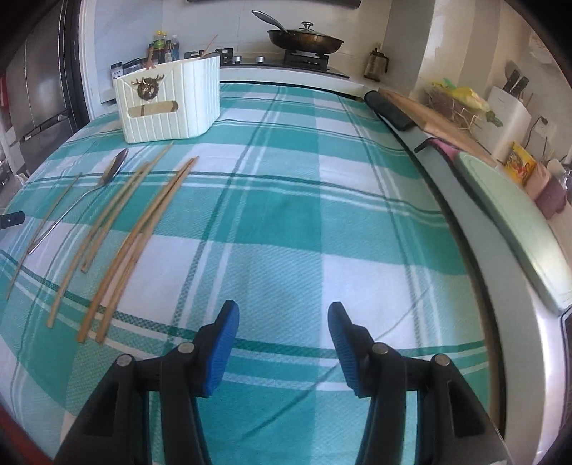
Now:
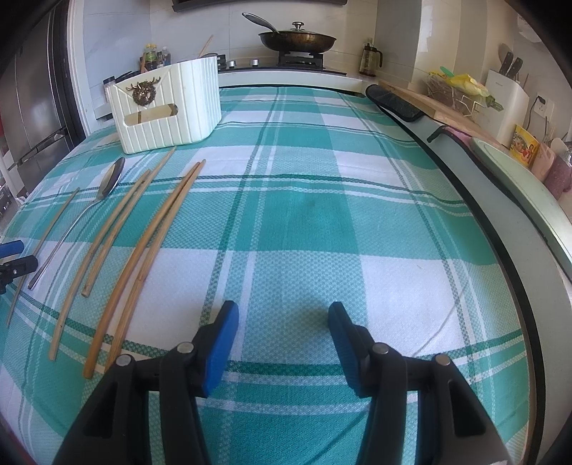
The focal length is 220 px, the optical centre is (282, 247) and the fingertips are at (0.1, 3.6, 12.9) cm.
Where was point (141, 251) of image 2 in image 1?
[135, 236]
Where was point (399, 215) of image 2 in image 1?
[369, 220]
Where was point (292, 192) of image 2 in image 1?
[272, 192]
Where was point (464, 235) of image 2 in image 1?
[435, 244]
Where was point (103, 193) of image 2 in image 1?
[104, 180]
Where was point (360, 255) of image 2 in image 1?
[323, 254]
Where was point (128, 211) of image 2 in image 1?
[126, 199]
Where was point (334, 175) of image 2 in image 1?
[314, 179]
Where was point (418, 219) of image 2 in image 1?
[388, 225]
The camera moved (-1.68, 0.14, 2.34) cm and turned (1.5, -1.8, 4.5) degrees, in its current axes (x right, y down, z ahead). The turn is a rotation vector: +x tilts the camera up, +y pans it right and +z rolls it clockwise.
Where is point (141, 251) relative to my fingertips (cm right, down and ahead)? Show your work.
Match in image 1: (135, 236)
Lens distortion: too large to triangulate
Depth by eye ≈ 14.8 cm
Right of the camera ≈ -11.1 cm
Down from the camera ≈ 0.4 cm
From the fingertips = (right, down, depth) − fingertips = (-11.1, 0.4, 14.8) − (0.1, 3.6, 12.9) = (-11.2, -3.2, 1.9) cm
Between the fingers? no
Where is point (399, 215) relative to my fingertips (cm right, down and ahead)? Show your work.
Match in image 1: (369, 220)
Lens distortion: too large to triangulate
Depth by eye ≈ 18.3 cm
Right of the camera ≈ 10.9 cm
Down from the camera ≈ -3.0 cm
From the fingertips = (right, down, depth) − fingertips = (10.9, -3.0, 18.3) − (0.1, 3.6, 12.9) = (10.8, -6.6, 5.4) cm
Between the fingers? no
